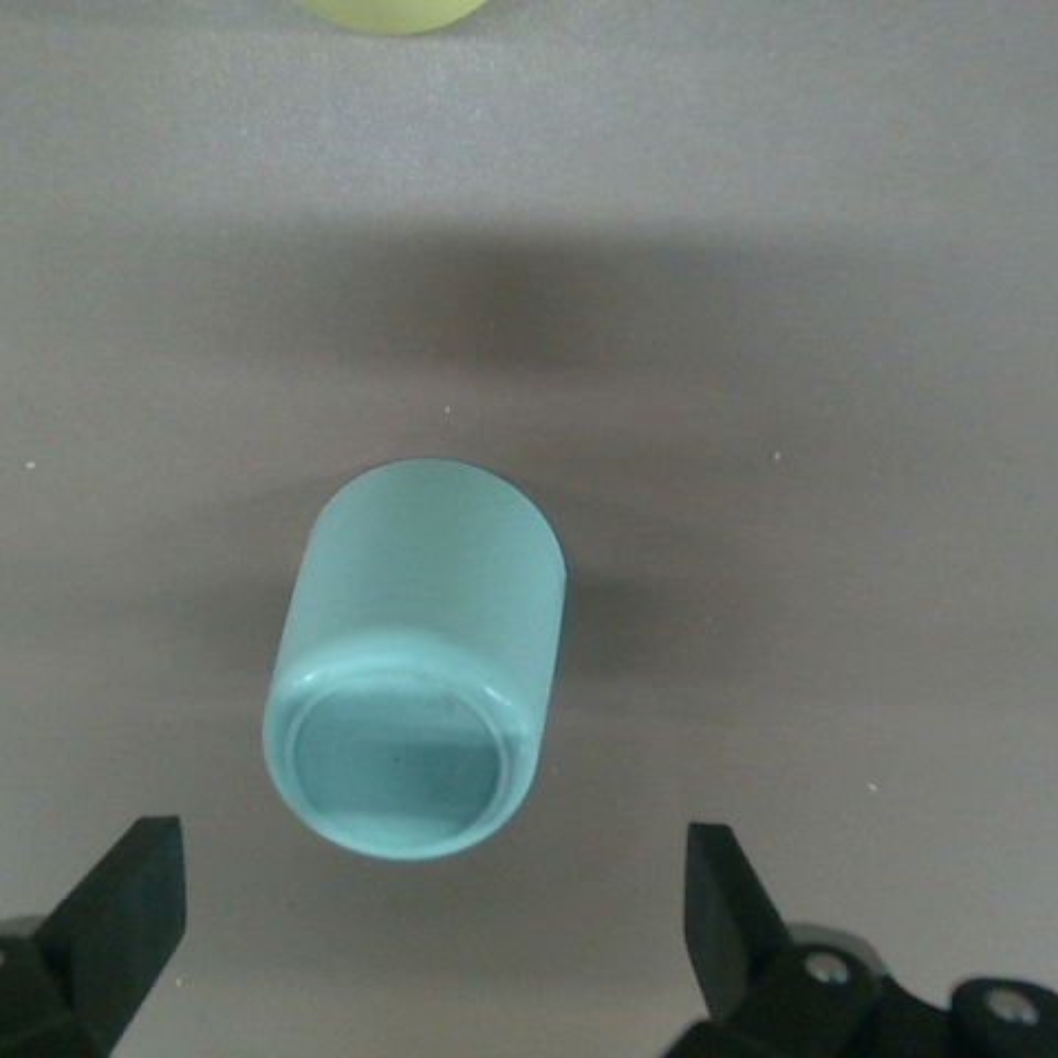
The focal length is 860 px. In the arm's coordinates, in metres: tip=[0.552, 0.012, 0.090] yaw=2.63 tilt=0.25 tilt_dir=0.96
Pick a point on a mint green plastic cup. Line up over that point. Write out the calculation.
Mint green plastic cup: at (417, 651)
Where the gripper would land: (448, 795)
Offset right in the picture ~ -0.006 m
Offset up in the picture ~ 0.032 m
Picture right, in the arm's axes = (cos(yaw), sin(yaw)) = (cos(2.63), sin(2.63)) = (-0.872, 0.490)
Picture up, in the arm's axes = (-sin(yaw), cos(yaw)) = (-0.490, -0.872)
Move = offset right * picture right + offset up * picture up = -0.006 * (-0.872, 0.490) + 0.032 * (-0.490, -0.872) = (-0.010, -0.031) m
Target = tip + move = (0.552, 0.012) + (-0.010, -0.031) = (0.542, -0.019) m
Length of the move = sqrt((-0.010)**2 + (-0.031)**2) = 0.033 m
Lined up to begin with (within 0.02 m)? 0.033 >= 0.02, so no
